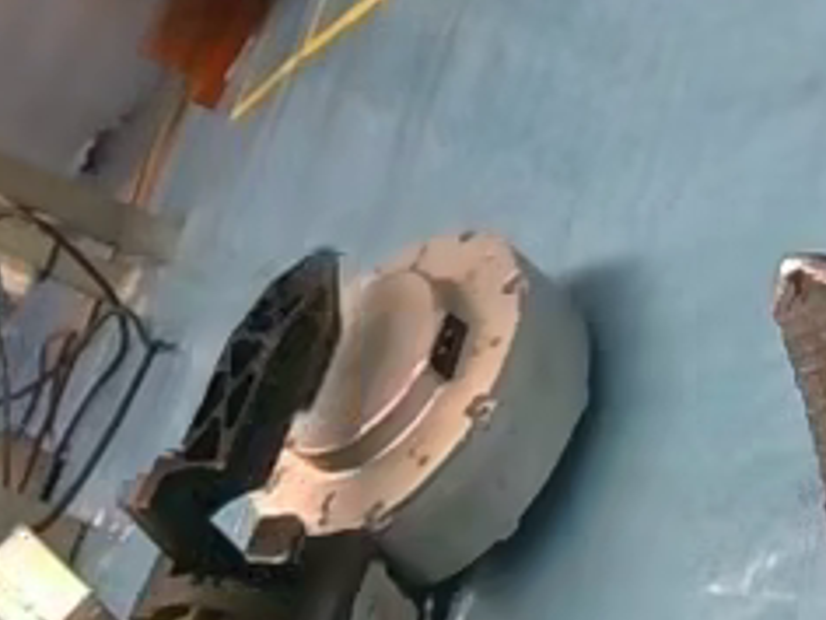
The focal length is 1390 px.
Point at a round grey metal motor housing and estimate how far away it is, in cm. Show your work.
Location: (453, 390)
Opposite edges: (375, 533), (517, 248)
Apparent size = sqrt((517 - 375)**2 + (533 - 248)**2) = 318 px
Real size ~ 7.5 cm
Distance = focal length * real size / apparent size = 1390 * 7.5 / 318 = 32.8 cm
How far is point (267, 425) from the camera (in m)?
0.32
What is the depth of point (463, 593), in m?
0.34
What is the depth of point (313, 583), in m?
0.31
